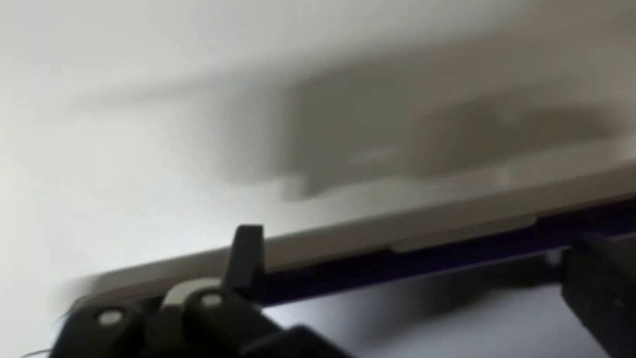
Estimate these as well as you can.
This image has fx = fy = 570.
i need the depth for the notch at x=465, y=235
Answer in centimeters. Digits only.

19.3

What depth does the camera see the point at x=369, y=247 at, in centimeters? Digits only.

19.8

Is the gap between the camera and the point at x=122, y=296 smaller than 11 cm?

No.

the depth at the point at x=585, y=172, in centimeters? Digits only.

19.0

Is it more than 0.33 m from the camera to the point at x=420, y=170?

No.

